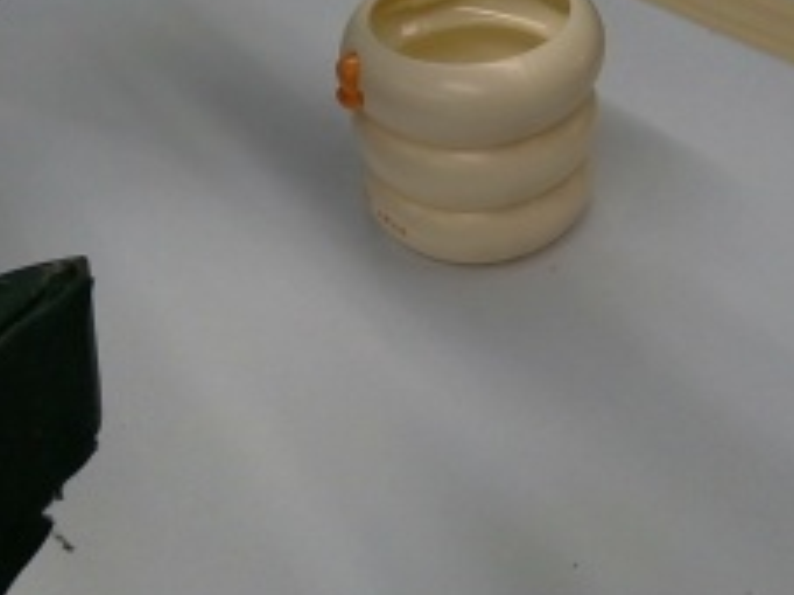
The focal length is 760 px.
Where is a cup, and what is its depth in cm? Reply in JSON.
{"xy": [473, 117], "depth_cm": 26.9}
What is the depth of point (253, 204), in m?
0.377
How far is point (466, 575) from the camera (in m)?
0.242
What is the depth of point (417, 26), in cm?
32.6
